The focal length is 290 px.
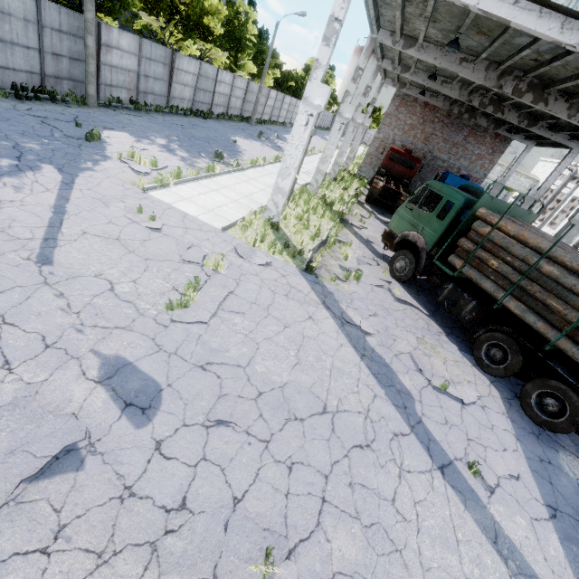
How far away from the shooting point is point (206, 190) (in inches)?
468

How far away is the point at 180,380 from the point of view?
4812mm

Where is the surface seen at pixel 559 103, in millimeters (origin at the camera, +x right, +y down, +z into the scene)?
(11711, -8062, 12555)

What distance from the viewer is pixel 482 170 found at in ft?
84.1

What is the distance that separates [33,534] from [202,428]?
1.94m

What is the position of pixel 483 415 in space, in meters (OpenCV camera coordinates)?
(4.58, 2.98, 6.84)

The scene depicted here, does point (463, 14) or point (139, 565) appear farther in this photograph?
point (463, 14)

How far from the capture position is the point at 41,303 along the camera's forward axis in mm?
5027

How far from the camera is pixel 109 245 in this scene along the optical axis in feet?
22.7

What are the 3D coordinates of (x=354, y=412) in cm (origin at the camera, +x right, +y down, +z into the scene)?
(124, 236, 557)

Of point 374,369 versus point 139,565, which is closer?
point 139,565

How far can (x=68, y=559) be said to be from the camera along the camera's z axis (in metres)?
2.87

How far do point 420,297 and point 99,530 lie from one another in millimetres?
10804

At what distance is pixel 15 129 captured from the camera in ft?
33.1

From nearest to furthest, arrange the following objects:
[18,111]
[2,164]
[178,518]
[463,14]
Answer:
[178,518], [2,164], [463,14], [18,111]

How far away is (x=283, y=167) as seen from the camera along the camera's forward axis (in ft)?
34.3

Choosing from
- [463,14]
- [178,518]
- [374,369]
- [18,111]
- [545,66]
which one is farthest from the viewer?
[18,111]

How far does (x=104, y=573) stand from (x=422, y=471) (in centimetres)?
471

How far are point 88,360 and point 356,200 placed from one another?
700 inches

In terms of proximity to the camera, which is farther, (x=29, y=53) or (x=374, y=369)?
(x=29, y=53)

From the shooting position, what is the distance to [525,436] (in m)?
6.78

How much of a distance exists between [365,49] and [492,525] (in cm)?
1769

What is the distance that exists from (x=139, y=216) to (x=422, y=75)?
768 inches
